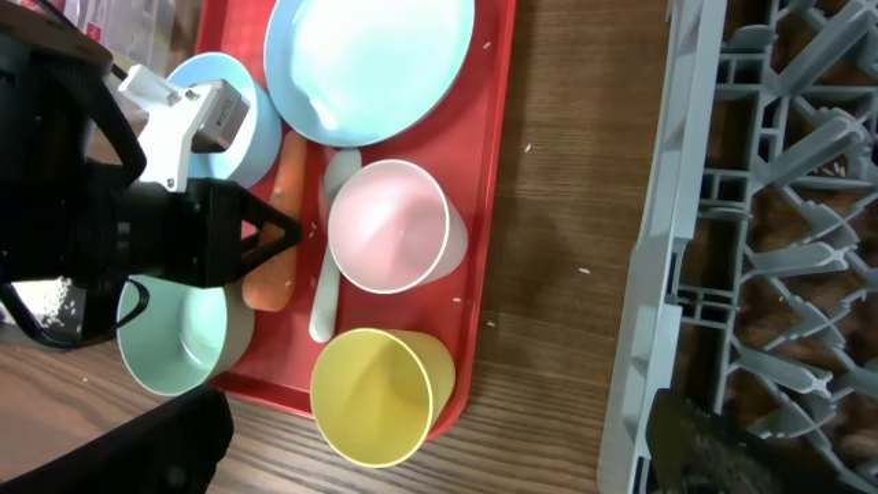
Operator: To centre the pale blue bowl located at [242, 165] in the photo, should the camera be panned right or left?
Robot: left
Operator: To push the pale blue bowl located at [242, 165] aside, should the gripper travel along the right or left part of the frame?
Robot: left
